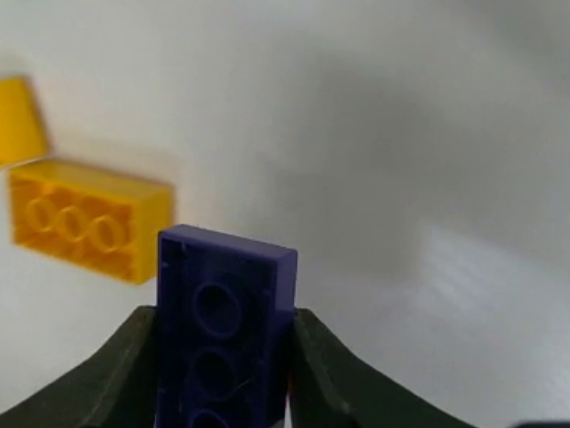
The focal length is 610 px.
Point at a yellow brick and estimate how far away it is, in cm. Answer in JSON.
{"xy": [89, 217], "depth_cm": 21.7}
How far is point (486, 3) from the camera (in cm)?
15.1
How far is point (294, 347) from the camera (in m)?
0.125
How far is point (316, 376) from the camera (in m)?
0.098
